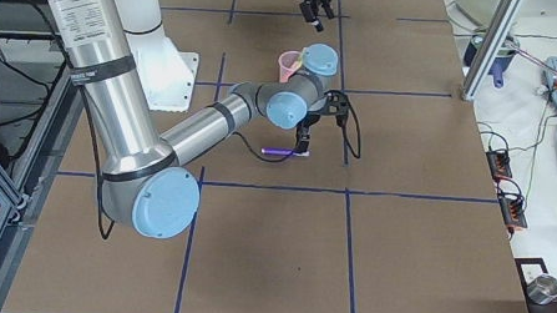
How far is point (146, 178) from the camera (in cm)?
69.6
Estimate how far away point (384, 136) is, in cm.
135.8
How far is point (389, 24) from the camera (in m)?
1.682
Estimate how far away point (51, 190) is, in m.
1.236
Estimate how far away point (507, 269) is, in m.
1.105
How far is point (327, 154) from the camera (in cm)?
131.3
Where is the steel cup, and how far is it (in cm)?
(543, 289), 108.4 cm
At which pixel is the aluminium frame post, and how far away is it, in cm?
(515, 8), 117.0 cm
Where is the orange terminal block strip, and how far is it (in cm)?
(511, 206), 129.3 cm
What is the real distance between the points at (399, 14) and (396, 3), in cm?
8.5
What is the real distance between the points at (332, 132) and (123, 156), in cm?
79.4
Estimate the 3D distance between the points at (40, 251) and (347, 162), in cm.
83.4
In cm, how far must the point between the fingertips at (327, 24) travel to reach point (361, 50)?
20.4
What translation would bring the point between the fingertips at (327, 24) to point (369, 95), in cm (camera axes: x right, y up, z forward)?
13.7, -21.7, 2.1
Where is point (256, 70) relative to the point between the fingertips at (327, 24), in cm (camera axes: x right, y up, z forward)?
-22.3, -12.0, 8.4
